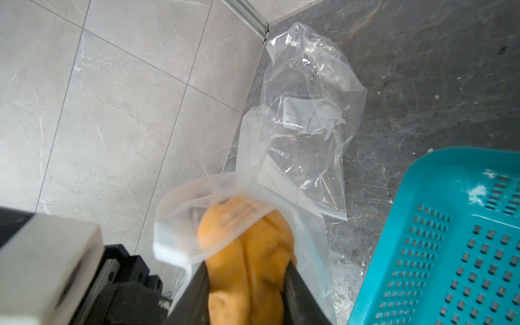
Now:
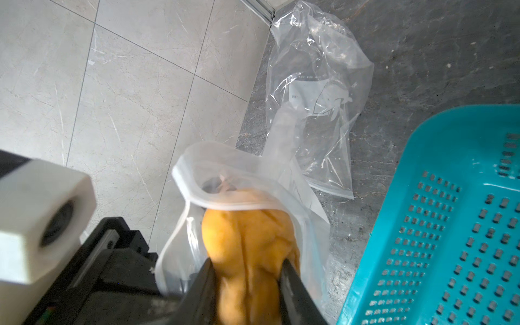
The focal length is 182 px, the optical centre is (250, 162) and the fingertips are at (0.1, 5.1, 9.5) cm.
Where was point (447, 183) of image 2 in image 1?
[440, 214]
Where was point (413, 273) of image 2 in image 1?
[407, 302]
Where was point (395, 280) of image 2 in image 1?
[391, 312]
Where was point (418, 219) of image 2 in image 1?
[413, 251]
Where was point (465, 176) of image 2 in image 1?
[454, 206]
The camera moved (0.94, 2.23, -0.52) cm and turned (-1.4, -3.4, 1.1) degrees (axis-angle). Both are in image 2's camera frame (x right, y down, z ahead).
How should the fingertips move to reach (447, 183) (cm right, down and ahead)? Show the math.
Same point in image 1: (440, 214)
Lens distortion: small, but non-square pixels can throw off triangulation
Depth ~ 18.4 cm
Right of the camera = (x - centre x) * depth / focal length = (447 - 250) * 18.4 / 182 = 19.9 cm
Down from the camera = (y - centre y) * depth / focal length = (183 - 162) * 18.4 / 182 = 2.1 cm
Offset = (right, down, depth) - fingertips = (19.9, 2.1, 18.4) - (0.1, 5.1, 9.5) = (19.8, -3.0, 8.9) cm
Between the fingers? no
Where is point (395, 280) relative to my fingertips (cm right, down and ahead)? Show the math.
Same point in image 1: (391, 312)
Lens distortion: small, but non-square pixels can throw off triangulation
Depth ~ 18.5 cm
Right of the camera ~ 14.7 cm
Down from the camera ~ 11.2 cm
Offset = (right, down, depth) - fingertips = (14.7, 11.2, 18.5) - (0.1, 5.1, 9.5) = (14.6, 6.1, 9.0) cm
Between the fingers? no
